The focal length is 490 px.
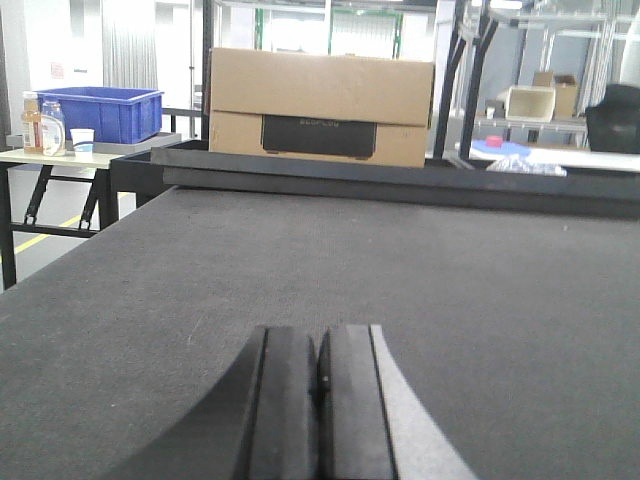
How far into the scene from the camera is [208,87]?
1040 millimetres

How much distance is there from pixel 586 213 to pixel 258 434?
1.115m

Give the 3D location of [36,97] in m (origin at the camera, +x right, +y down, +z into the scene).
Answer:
(-0.842, -0.375, 1.539)

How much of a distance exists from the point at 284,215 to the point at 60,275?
400 mm

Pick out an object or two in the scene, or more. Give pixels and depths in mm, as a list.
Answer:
- cup (83, 140): 1556 mm
- cardboard box (320, 106): 1030 mm
- blue bin (101, 112): 1603 mm

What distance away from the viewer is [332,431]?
0.266 ft

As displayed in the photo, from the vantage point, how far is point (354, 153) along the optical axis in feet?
3.445

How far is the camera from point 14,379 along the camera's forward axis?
38.2 cm

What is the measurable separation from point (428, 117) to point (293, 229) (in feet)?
1.403

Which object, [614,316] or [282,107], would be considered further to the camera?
[282,107]

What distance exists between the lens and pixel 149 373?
0.398 m

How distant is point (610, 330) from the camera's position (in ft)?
1.724

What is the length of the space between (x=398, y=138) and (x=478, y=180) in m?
0.186

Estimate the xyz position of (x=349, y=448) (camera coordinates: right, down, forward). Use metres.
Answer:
(0.006, 0.036, 0.077)

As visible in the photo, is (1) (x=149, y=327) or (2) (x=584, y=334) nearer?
(1) (x=149, y=327)

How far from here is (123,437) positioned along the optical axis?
32.8cm

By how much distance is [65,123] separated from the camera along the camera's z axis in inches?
63.78

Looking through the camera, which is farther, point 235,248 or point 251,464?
point 235,248
